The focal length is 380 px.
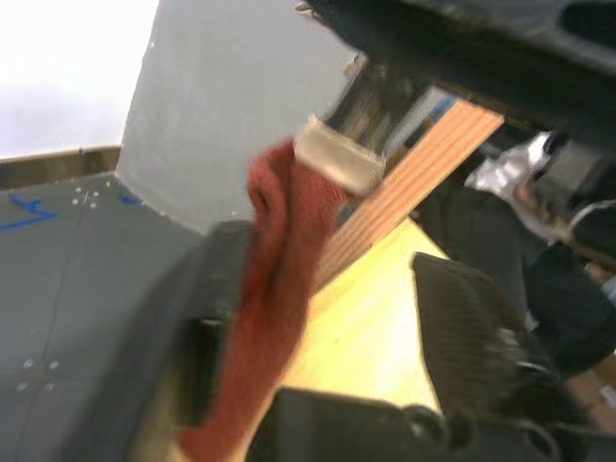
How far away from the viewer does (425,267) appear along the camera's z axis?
0.306ft

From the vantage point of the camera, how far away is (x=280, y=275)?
95 mm

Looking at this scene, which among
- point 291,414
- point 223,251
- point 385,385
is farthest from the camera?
point 385,385

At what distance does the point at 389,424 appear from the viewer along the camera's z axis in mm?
45

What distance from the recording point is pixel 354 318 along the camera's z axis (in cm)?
39.1

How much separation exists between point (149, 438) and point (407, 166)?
0.405 m

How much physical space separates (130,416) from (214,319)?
0.059 ft

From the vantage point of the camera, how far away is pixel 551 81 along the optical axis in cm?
7.5

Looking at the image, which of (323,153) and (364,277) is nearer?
(323,153)

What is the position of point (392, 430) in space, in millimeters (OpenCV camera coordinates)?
(10, 24, 45)

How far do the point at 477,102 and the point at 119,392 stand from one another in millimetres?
89

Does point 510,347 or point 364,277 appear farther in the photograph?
point 364,277

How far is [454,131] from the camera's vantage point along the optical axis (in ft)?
1.259

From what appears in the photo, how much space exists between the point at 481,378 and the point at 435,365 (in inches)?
0.46

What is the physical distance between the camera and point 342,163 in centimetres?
9.7

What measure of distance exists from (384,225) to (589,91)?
16.14 inches

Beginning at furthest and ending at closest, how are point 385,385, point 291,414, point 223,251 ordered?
1. point 385,385
2. point 223,251
3. point 291,414

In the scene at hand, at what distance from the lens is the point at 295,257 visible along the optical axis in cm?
9.5

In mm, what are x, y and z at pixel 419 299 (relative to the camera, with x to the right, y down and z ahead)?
(27, 17, 91)

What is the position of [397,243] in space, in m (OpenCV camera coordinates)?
(0.119, 0.017, 0.509)

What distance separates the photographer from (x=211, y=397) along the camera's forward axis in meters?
0.066
